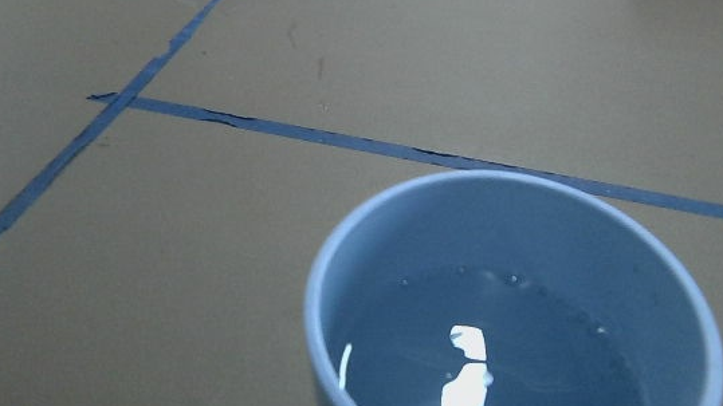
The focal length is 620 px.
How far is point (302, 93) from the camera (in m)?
0.351
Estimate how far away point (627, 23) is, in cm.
44.1
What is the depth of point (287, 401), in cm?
21.5
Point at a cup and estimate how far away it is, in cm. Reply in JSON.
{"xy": [514, 350], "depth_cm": 17.8}
